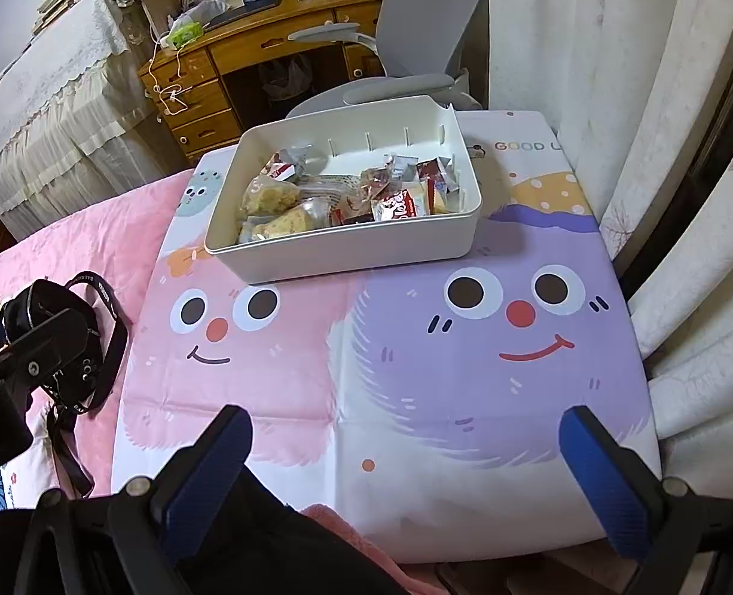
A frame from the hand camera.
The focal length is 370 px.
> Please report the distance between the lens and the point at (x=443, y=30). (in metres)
0.650
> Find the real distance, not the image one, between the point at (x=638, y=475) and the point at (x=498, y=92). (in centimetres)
74.4
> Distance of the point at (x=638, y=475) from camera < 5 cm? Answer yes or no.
no
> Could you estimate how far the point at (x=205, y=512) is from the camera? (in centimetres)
7.8
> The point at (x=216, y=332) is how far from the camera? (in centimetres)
43.3
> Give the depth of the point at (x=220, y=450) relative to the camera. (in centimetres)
9.2
